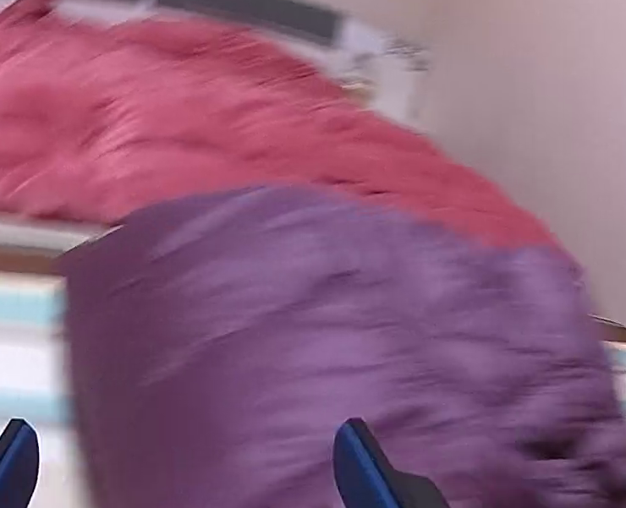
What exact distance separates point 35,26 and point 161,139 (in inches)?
50.13

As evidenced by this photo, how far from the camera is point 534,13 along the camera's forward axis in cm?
189.8

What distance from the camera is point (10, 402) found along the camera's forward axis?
0.807 feet

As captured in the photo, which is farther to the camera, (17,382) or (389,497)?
(17,382)

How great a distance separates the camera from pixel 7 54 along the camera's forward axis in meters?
1.126

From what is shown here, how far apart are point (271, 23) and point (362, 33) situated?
0.485 m

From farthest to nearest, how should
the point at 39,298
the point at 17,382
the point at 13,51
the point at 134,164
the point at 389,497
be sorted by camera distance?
the point at 13,51 > the point at 134,164 > the point at 39,298 > the point at 17,382 > the point at 389,497

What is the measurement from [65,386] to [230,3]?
2.290 meters

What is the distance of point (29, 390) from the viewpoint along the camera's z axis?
0.259m

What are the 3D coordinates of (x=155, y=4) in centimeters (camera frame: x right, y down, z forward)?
(-63.8, -113.0, 206.7)

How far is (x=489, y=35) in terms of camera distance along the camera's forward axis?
7.160ft

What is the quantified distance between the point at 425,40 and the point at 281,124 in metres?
1.893

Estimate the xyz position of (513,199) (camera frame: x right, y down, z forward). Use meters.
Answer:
(0.824, -0.224, 2.000)

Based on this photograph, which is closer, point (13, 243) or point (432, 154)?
point (13, 243)

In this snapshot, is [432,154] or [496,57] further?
[496,57]

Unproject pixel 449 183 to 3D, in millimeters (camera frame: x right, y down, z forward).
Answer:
(351, -177, 1285)

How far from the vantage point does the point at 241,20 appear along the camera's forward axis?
2246 mm

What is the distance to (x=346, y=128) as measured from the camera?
1.317m

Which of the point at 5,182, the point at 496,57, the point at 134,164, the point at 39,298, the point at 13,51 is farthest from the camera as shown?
the point at 496,57

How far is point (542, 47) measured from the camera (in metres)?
1.865

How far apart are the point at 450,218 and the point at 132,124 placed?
2.202 ft

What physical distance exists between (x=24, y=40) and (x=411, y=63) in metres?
1.947

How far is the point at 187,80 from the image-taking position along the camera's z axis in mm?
1381
